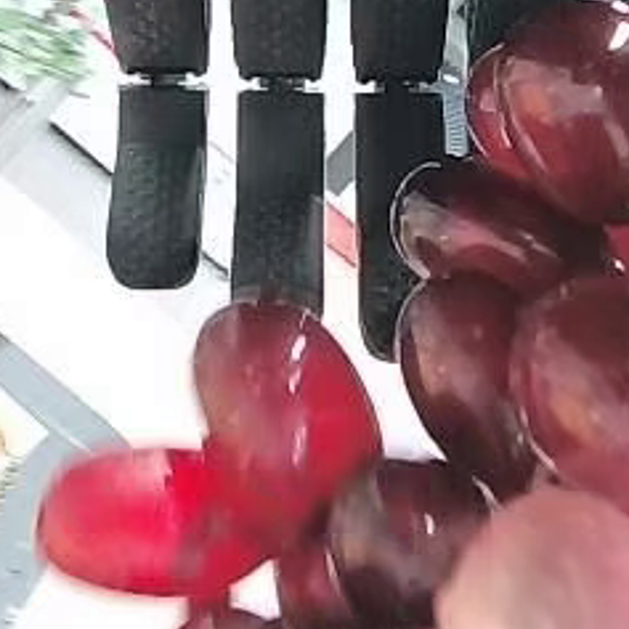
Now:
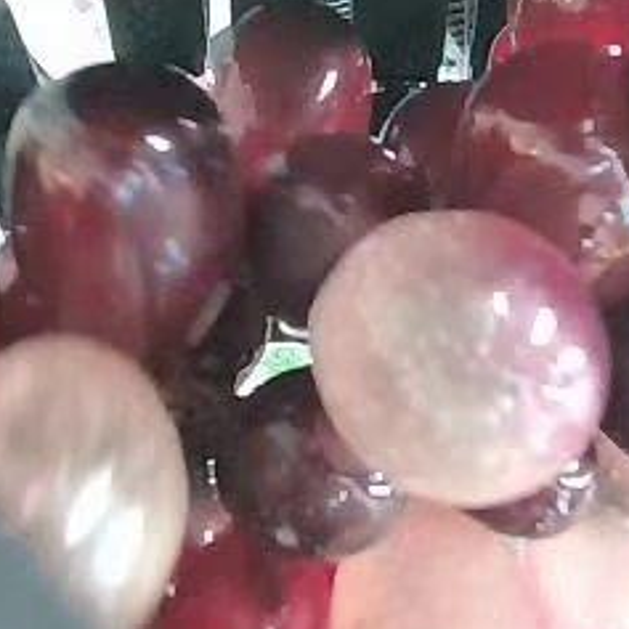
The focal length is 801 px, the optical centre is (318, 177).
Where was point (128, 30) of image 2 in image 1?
on the gripper
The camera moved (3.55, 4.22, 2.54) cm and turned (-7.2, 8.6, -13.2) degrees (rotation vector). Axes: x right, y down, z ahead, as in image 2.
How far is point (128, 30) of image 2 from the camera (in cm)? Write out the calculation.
Match in image 1: it moves with the camera, so can't triangulate
Depth by eye ≈ 12.2 cm
